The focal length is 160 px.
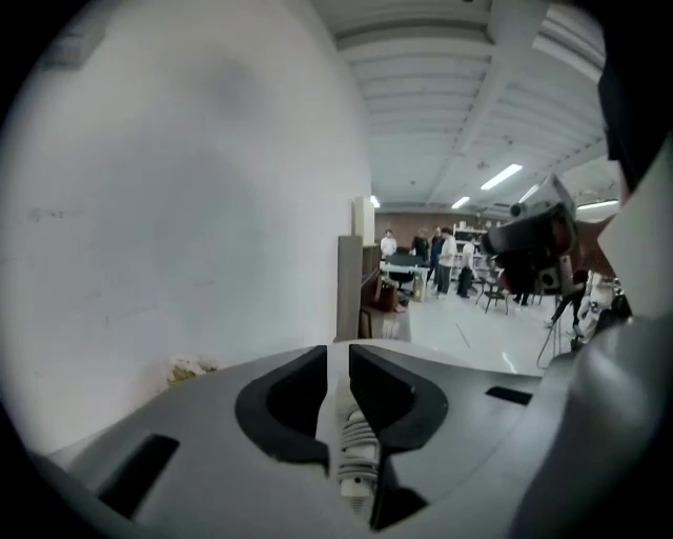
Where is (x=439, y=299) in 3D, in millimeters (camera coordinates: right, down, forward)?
(2568, 782, 3543)

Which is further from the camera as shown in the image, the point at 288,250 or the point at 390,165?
the point at 390,165

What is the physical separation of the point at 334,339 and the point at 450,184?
4855mm

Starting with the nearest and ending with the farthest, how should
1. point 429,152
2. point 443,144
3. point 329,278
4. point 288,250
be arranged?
point 288,250
point 329,278
point 443,144
point 429,152

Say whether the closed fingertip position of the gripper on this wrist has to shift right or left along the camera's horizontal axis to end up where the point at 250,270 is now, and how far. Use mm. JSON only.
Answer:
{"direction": "left", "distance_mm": 219}

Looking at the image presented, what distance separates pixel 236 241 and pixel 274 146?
30.4 centimetres

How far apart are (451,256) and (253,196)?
4267 mm

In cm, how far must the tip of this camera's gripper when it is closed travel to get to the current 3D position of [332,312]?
81.3

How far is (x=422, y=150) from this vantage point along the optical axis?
7.208 ft

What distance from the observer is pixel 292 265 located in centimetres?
52.8

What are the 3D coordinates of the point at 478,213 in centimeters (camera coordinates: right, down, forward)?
(497.6, -193.0, 428.4)

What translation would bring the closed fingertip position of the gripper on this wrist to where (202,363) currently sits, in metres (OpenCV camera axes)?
(-0.274, 0.136, 0.121)

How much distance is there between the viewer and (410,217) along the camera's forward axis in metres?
5.003

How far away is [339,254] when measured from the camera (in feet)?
2.930

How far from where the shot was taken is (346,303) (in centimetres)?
92.3

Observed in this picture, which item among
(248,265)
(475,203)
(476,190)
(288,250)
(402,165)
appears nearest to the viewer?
(248,265)

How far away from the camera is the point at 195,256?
0.235m

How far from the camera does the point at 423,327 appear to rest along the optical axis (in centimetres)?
245.1

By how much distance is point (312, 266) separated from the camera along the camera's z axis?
2.141 ft

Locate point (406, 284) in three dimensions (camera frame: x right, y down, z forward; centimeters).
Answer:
(189.6, 44.6, 408.9)

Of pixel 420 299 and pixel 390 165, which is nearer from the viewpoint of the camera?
pixel 390 165

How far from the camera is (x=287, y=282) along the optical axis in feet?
1.654

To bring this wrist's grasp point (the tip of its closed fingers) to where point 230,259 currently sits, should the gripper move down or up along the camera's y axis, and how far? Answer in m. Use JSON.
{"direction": "up", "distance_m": 0.073}

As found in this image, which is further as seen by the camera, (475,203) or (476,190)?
(475,203)

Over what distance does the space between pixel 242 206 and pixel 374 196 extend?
530.6 centimetres

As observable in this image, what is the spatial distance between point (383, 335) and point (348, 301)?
0.309 m

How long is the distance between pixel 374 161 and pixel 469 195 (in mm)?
3521
